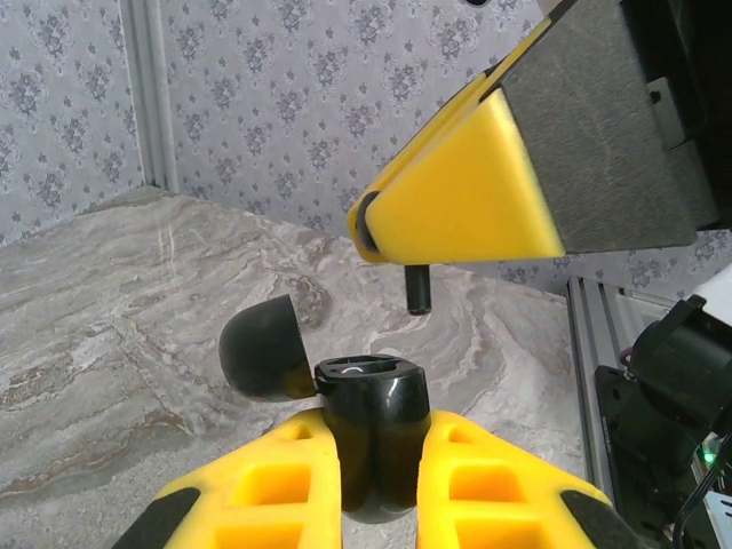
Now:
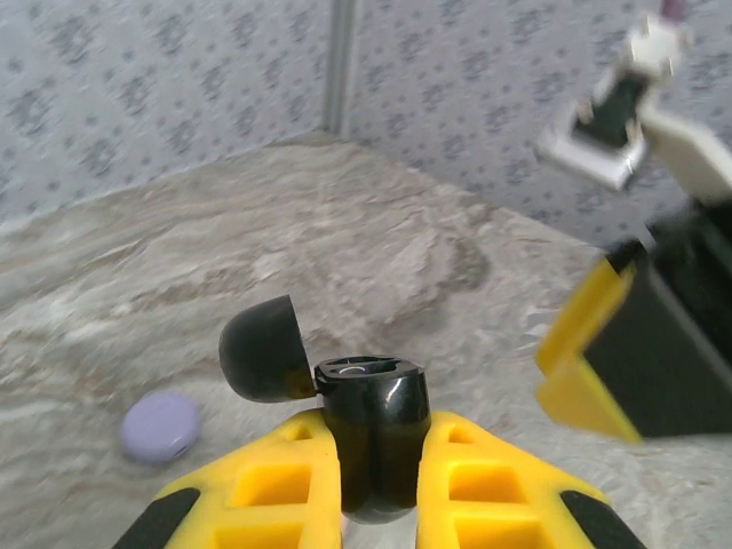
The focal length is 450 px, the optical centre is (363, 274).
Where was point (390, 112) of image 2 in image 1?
[217, 158]
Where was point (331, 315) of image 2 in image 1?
[168, 391]
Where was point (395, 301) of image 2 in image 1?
hidden
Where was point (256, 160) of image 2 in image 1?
[70, 231]
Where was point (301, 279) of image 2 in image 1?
[131, 358]
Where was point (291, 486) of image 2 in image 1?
moved
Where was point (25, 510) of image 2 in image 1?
out of view
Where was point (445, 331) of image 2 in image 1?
hidden
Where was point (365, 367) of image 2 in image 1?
on the gripper
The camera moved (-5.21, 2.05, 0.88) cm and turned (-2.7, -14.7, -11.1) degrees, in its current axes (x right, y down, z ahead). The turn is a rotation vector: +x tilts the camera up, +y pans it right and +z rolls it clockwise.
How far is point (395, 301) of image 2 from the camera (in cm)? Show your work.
Match in image 1: hidden, so can't triangulate
Estimated depth ≈ 46.0 cm
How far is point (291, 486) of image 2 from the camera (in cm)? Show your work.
Match in image 1: it moved, so can't triangulate
Estimated depth ≈ 7.1 cm
